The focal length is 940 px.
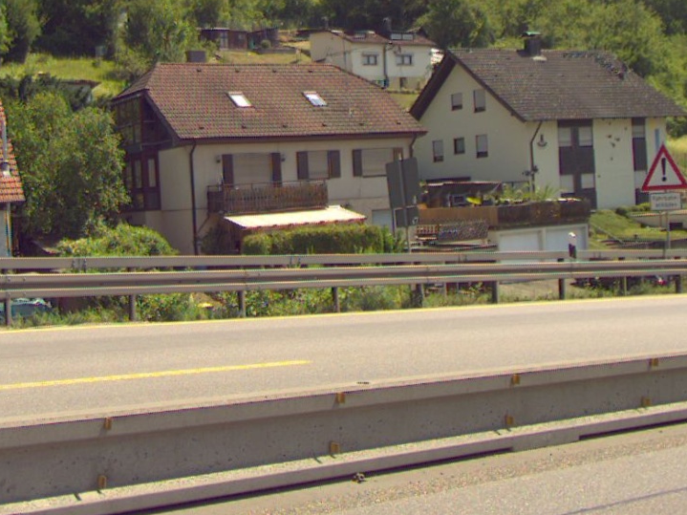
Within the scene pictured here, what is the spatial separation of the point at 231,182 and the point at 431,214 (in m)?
10.3

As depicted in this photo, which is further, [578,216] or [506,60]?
[506,60]

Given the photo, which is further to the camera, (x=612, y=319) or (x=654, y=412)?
(x=612, y=319)

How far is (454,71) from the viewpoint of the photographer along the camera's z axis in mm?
63713

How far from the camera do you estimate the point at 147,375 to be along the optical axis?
8315mm

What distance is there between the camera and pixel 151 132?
41.5m

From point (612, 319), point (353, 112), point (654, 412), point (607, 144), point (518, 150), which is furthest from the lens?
point (607, 144)

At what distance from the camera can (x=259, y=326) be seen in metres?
12.2

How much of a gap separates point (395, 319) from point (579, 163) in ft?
169

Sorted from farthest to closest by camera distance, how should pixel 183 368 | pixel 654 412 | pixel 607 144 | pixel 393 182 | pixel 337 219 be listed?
1. pixel 607 144
2. pixel 337 219
3. pixel 393 182
4. pixel 183 368
5. pixel 654 412

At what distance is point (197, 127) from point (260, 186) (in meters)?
3.58

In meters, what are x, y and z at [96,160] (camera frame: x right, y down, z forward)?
(-10.27, -3.91, 38.32)

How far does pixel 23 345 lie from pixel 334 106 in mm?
36223

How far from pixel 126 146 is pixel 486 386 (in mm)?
37025

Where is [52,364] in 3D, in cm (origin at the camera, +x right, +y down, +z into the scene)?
(-274, 99, 862)

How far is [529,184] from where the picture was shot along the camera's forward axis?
1953 inches

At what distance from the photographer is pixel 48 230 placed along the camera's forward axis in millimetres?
37873

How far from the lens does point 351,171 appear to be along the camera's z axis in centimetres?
4449

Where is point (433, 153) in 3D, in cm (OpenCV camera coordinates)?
(577, -683, 6608)

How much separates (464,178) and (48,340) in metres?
45.6

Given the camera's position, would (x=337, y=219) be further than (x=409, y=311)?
Yes

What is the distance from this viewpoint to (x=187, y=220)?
3960 centimetres

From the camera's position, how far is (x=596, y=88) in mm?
64766
